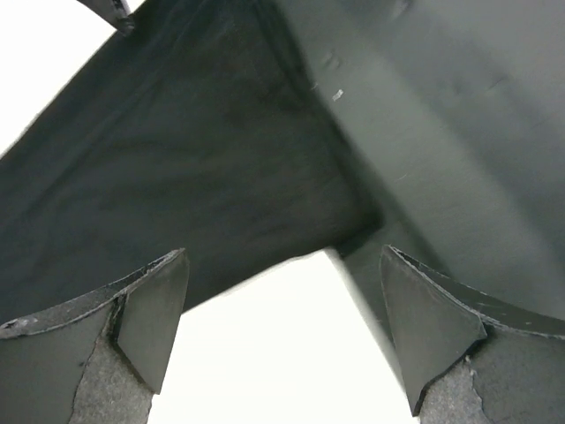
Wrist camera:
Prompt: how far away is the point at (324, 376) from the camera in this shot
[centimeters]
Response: Looks like 15.1 cm.

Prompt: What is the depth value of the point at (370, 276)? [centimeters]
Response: 15.0 cm or so.

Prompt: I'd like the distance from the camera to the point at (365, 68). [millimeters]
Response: About 162 mm.

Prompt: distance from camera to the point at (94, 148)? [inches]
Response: Roughly 10.0 in.

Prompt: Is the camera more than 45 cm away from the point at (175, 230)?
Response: No

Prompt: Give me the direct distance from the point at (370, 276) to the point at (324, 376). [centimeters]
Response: Just about 4.9 cm.

